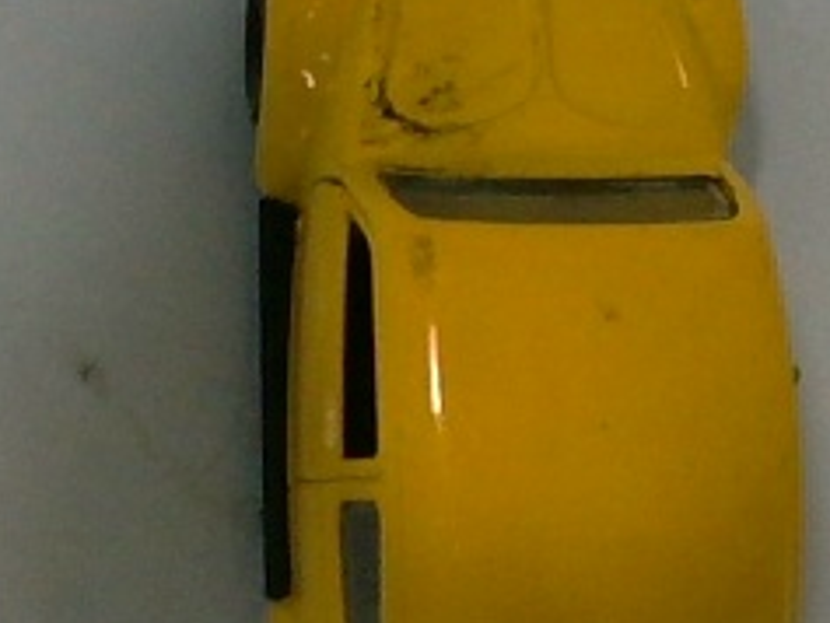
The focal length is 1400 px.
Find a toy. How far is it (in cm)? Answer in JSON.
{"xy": [534, 439], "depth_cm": 9.9}
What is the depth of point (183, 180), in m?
0.134
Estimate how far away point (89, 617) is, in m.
0.127
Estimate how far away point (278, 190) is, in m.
0.121
